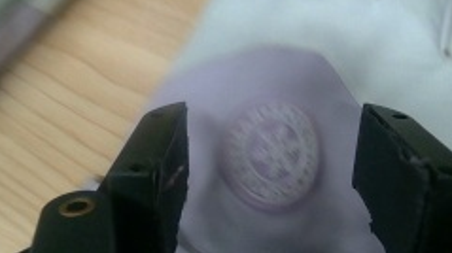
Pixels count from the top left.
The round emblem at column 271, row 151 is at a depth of 140 millimetres.
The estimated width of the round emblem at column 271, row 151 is 33 millimetres.
